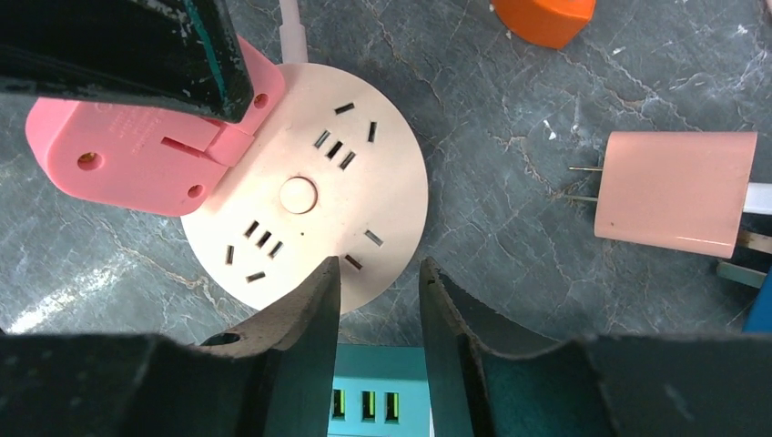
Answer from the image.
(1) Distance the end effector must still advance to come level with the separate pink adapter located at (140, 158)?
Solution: Around 5 mm
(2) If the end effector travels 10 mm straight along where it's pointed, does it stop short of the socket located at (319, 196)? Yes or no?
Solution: Yes
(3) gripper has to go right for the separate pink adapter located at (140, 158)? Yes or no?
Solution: No
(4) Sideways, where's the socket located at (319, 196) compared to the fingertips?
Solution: Left by 23 mm
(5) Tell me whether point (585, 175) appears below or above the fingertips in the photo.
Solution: Above
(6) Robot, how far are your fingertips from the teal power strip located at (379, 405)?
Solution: Around 58 mm
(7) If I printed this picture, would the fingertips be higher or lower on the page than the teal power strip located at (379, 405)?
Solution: Higher
